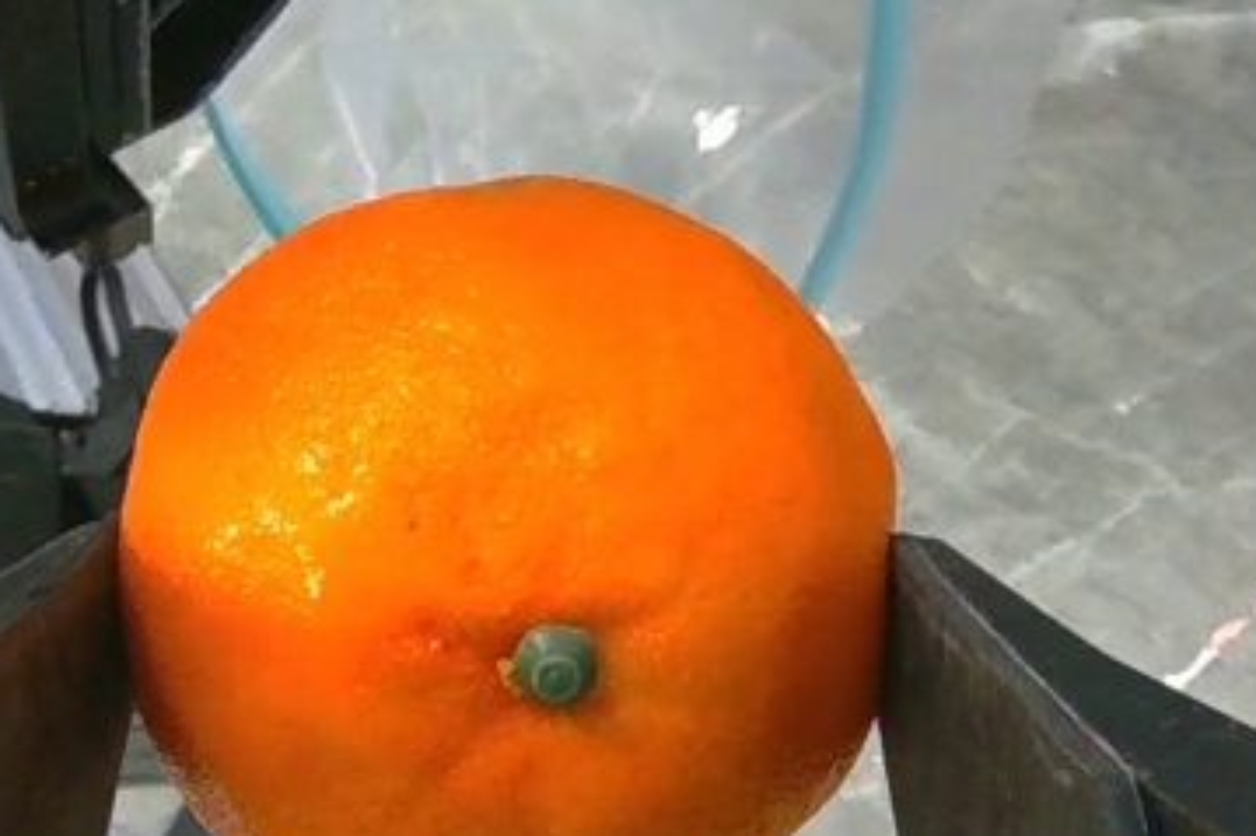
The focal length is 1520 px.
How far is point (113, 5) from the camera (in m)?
0.181
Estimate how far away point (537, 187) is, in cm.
14.1
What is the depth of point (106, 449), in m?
0.538
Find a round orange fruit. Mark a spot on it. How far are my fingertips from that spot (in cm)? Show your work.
Where the fingertips would meet: pixel (517, 565), depth: about 14.9 cm
Round orange fruit: pixel (512, 484), depth: about 12.0 cm
Ahead = object depth - fingertip depth = 12.0 - 14.9 = -2.9 cm
Right of the fingertips: about 0.1 cm
Down from the fingertips: about -1.0 cm
Distance = sqrt(ahead^2 + right^2 + down^2) = sqrt((-2.9)^2 + 0.1^2 + (-1.0)^2) = 3.1 cm
